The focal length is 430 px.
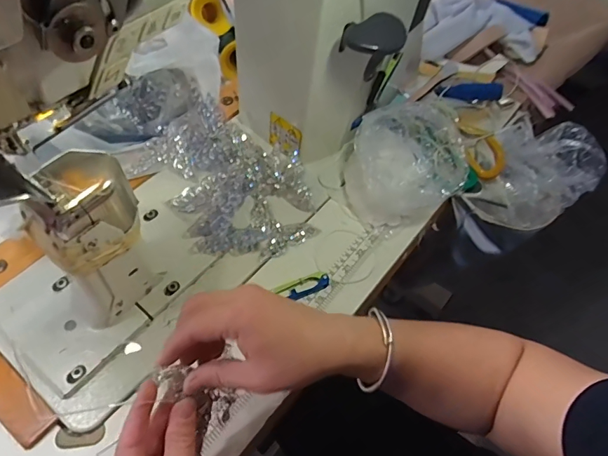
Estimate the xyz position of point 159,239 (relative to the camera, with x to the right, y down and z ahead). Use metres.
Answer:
(-0.161, 0.013, 0.477)

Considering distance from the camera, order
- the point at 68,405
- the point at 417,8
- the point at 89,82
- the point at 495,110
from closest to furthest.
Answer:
the point at 89,82
the point at 68,405
the point at 417,8
the point at 495,110

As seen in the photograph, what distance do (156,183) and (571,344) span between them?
4.523 ft

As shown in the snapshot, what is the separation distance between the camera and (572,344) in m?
1.33

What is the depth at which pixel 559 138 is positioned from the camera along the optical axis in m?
0.54

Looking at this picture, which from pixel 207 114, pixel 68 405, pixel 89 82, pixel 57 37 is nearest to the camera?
pixel 57 37

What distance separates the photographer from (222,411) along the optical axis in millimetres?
345

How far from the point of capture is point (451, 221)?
57.3 cm

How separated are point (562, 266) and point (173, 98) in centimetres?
104.2

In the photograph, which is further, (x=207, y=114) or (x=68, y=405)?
(x=207, y=114)

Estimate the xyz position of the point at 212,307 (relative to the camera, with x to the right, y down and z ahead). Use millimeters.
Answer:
(-63, 54, 293)

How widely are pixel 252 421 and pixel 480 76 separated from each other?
589 millimetres

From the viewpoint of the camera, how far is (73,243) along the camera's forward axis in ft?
1.01

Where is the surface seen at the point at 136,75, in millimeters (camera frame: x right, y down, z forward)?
(-211, -192, 539)

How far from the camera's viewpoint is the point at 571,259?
3.566 ft

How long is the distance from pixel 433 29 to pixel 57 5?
63.5cm

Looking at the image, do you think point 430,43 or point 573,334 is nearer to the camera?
point 430,43

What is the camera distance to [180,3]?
0.25m

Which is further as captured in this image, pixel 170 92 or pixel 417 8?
pixel 170 92

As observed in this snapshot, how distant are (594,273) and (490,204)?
75.9 centimetres

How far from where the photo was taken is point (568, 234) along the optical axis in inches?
40.19

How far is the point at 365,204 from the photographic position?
49.8cm

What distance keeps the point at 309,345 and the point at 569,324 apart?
128.6 centimetres
